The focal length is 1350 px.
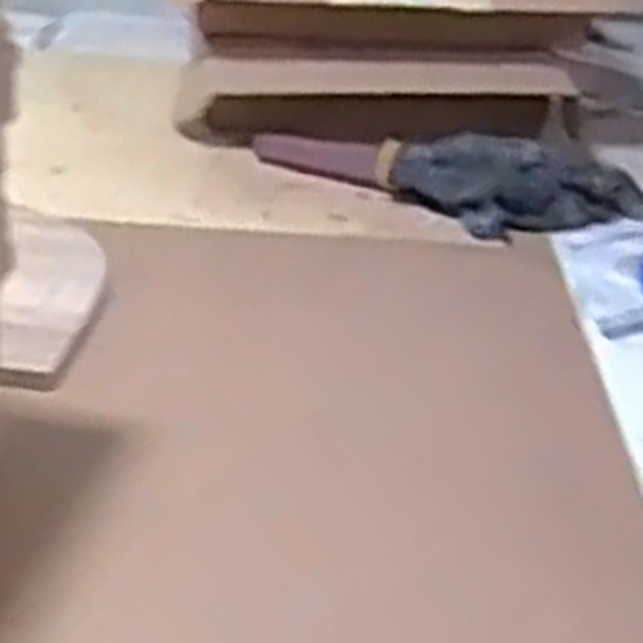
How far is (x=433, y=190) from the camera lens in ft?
3.766

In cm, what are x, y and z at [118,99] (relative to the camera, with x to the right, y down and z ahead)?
(-21.0, -23.0, 142.0)

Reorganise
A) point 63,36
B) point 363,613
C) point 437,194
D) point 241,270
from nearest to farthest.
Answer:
1. point 363,613
2. point 241,270
3. point 437,194
4. point 63,36

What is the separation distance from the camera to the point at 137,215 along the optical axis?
109.3 cm

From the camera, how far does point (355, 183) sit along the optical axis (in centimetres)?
118.4

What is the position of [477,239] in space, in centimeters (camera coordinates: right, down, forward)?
(12.8, -6.7, 110.2)

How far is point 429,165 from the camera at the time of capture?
1.145 meters

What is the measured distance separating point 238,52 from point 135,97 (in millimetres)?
205

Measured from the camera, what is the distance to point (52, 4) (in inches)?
62.13

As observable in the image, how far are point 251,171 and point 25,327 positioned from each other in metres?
0.409

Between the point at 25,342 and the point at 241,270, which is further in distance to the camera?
the point at 241,270

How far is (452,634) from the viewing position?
667mm

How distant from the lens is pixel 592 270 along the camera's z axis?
43.13 inches

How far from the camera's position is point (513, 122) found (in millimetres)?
1301

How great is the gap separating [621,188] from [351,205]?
0.259 m

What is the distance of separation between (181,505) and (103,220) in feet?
1.354

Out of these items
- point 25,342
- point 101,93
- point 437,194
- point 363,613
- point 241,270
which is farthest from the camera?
point 101,93

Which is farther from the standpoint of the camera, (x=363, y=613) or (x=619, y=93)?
(x=619, y=93)

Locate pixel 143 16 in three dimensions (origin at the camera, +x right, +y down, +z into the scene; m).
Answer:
(-0.199, -0.341, 1.532)

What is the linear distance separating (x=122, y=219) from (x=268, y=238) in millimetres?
119

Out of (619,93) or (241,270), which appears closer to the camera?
(241,270)

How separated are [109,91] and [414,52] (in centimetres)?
37.1

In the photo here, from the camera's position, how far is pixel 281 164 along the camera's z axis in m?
1.223
